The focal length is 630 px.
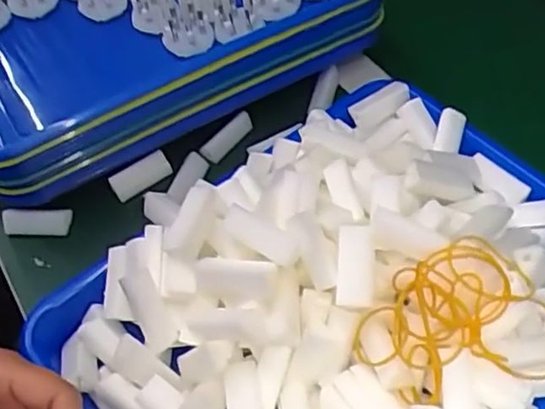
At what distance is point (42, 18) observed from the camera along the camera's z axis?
521 mm

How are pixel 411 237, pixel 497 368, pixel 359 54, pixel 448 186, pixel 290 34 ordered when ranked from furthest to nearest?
1. pixel 359 54
2. pixel 290 34
3. pixel 448 186
4. pixel 411 237
5. pixel 497 368

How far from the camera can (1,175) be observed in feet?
1.38

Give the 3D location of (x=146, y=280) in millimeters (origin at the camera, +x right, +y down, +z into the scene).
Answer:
(-71, 43, 357)

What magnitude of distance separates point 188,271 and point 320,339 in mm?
83

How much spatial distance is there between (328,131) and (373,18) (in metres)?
0.13

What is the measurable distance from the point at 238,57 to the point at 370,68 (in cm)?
14.3

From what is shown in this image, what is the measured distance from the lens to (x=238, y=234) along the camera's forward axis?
35.8 centimetres

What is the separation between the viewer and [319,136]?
423 mm

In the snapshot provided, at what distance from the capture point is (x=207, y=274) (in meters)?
0.35

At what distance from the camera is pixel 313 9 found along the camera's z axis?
0.47 metres

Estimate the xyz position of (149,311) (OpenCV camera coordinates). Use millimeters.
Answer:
(-70, 61, 359)

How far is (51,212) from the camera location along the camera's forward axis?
460mm

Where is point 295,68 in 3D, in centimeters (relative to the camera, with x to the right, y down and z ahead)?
(1.8, -10.6, 49.5)

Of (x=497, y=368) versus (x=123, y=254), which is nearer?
(x=497, y=368)

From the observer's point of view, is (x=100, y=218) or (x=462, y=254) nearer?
(x=462, y=254)

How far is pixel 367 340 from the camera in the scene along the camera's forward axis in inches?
13.99

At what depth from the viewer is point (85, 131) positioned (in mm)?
421

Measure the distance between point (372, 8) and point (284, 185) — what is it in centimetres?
19.7

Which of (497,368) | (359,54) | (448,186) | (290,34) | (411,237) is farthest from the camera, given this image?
(359,54)

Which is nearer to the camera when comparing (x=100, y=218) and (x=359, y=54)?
(x=100, y=218)

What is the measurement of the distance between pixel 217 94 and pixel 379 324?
212mm

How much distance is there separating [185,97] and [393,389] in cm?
24.4
